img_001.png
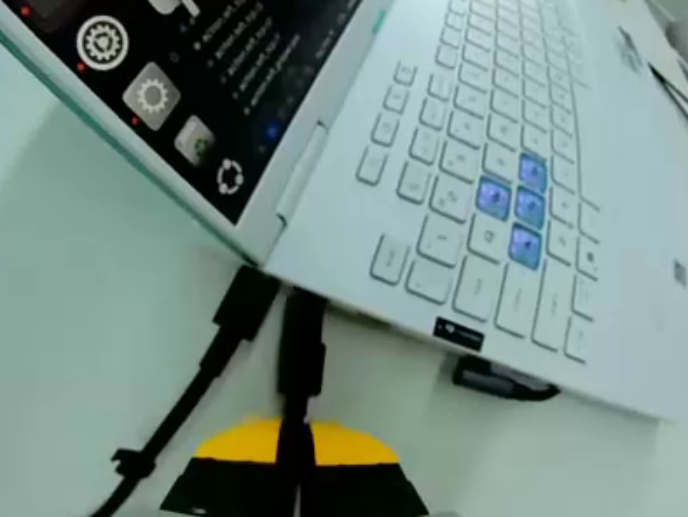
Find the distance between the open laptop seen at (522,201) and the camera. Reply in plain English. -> 0.142 m or so.
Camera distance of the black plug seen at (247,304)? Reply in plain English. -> Around 0.115 m.
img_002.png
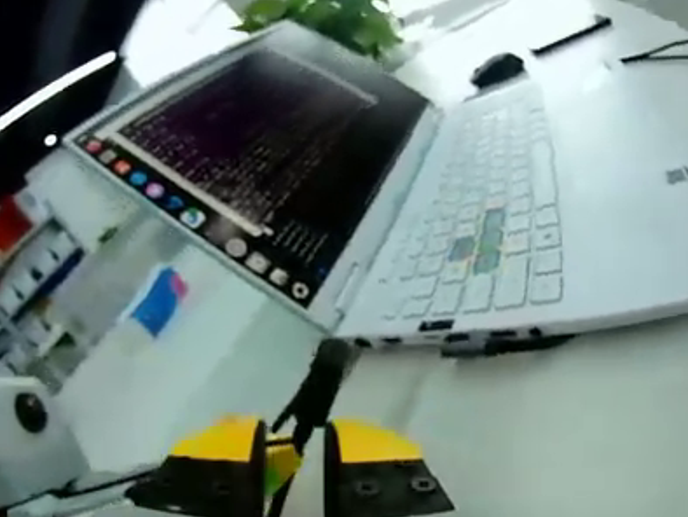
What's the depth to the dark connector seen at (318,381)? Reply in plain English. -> 0.137 m, roughly.
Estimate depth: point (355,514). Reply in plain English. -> Maybe 0.065 m.
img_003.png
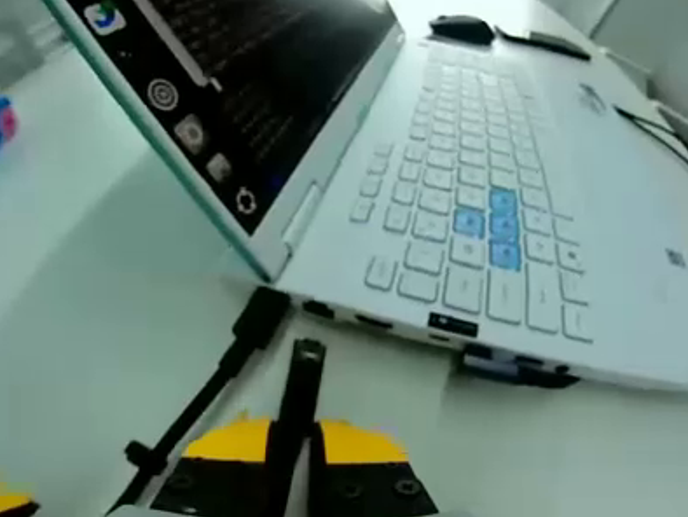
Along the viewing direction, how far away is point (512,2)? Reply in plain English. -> Its depth is about 0.787 m.
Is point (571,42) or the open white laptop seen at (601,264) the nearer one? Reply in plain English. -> The open white laptop seen at (601,264) is nearer.
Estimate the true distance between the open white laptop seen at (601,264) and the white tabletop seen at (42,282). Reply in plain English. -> Approximately 0.309 m.
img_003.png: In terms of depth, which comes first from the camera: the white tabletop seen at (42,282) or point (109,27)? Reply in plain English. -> Going with point (109,27).
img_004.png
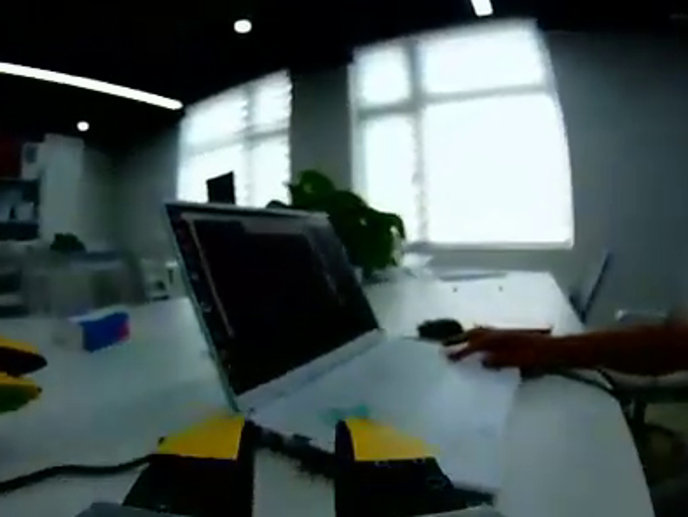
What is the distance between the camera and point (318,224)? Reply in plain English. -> Close to 0.634 m.
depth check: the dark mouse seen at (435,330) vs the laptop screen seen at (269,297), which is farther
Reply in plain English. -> The dark mouse lies farther out.
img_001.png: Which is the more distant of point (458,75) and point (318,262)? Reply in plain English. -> Point (458,75) is the farther one.
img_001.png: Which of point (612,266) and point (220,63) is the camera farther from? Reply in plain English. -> Point (612,266) is more distant.
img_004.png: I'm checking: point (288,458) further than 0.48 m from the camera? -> no
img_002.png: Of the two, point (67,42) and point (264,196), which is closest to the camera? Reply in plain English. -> It's point (264,196).
